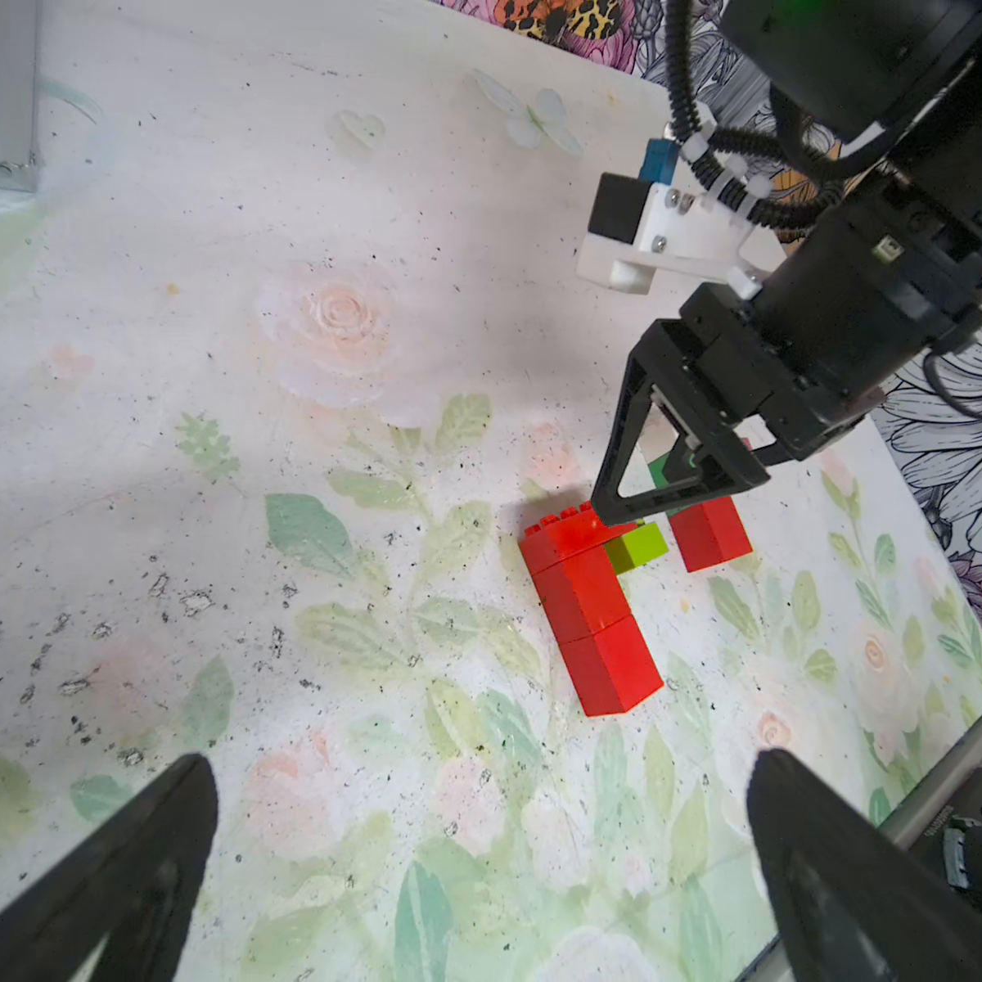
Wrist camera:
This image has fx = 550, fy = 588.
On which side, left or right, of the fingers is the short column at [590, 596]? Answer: Right
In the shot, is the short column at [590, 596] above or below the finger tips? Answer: Above
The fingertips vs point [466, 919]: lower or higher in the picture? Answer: Higher
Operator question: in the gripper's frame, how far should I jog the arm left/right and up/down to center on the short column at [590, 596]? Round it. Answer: Right 5 centimetres; down 10 centimetres
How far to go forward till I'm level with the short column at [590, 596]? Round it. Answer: About 17 centimetres
